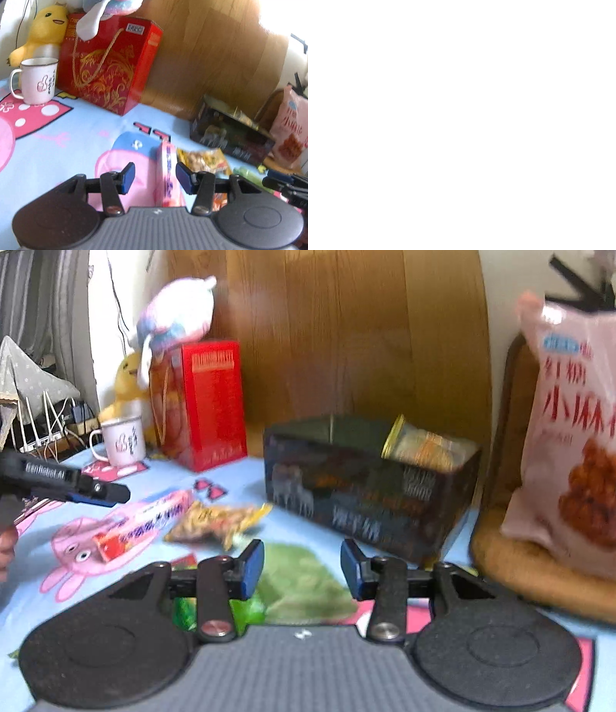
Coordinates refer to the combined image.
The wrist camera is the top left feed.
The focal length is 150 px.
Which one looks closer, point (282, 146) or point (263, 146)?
point (263, 146)

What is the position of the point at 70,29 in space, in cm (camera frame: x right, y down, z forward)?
(-18.8, -21.7, 24.4)

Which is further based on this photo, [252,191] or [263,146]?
[263,146]

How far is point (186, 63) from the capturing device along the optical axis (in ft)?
1.16

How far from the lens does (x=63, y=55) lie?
0.901ft

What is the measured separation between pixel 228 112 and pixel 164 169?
0.907ft

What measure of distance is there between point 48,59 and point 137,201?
0.33 m

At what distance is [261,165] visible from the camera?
31.6cm

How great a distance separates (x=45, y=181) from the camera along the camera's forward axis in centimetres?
12.9

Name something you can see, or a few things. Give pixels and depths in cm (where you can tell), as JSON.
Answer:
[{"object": "yellow plush duck", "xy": [44, 28]}, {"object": "red gift bag", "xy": [108, 62], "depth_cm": 26.1}, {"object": "long pink snack box", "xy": [168, 173], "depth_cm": 17.7}, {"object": "yellow peanut packet", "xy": [203, 159], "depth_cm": 22.2}, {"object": "white mug", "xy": [38, 80], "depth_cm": 21.1}]

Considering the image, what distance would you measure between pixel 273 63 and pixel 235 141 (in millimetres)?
267

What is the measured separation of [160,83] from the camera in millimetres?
393

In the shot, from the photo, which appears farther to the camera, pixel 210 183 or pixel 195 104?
pixel 195 104

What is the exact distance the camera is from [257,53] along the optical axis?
0.29m

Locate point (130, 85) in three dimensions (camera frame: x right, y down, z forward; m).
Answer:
(-0.044, -0.075, 0.274)

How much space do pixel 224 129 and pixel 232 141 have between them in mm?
37

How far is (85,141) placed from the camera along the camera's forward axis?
0.21 metres

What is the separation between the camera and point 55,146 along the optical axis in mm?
176
